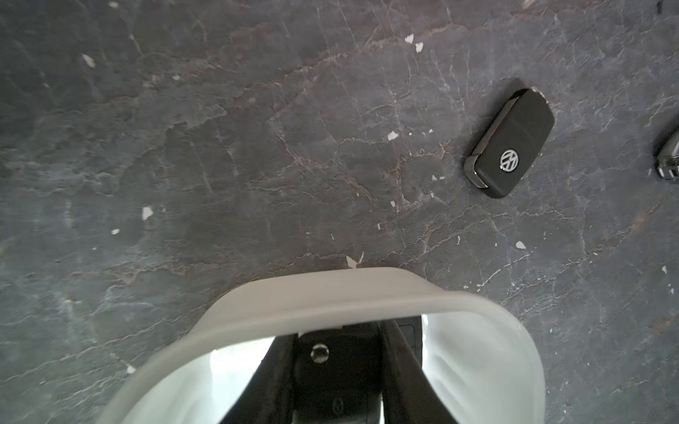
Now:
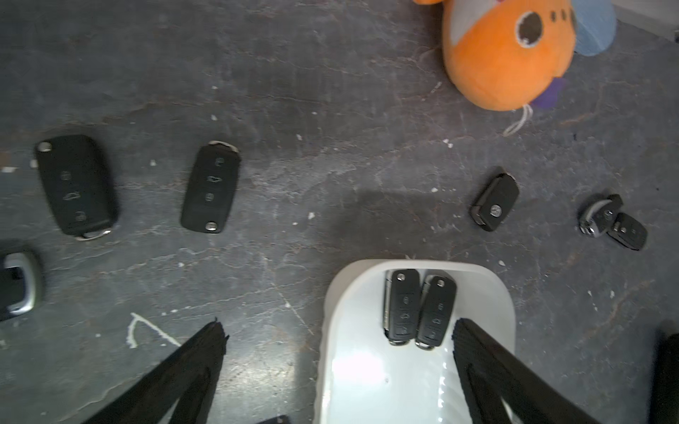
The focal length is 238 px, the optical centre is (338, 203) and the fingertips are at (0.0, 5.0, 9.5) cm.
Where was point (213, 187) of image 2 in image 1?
out of view
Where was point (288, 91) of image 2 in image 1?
out of view
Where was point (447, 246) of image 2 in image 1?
[422, 231]
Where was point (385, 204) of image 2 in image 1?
[296, 173]
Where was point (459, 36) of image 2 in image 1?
out of view
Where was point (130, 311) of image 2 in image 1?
out of view
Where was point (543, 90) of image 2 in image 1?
out of view
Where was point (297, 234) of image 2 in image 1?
[123, 249]
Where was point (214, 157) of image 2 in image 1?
out of view
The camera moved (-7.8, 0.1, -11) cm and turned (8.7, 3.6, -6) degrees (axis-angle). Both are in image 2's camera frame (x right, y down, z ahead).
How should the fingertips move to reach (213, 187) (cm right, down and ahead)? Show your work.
In image 1: out of view, so can't triangulate
Estimated depth ≈ 18.6 cm
Right of the camera ≈ -9.8 cm
Down from the camera ≈ -1.1 cm
Offset = (right, down, depth) - fingertips = (-9.8, -1.1, 18.6) - (0.0, 5.0, 9.5) = (-9.8, -6.1, 9.1) cm
If I closed now, would that point be between the fingertips? no
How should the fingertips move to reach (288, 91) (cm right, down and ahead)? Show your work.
In image 1: out of view, so can't triangulate
Estimated depth ≈ 21.8 cm
Right of the camera ≈ -4.6 cm
Down from the camera ≈ -9.6 cm
Offset = (right, down, depth) - fingertips = (-4.6, -9.6, 21.8) - (0.0, 5.0, 9.5) = (-4.6, -14.6, 12.3) cm
If I closed now, would that point be between the fingertips? no
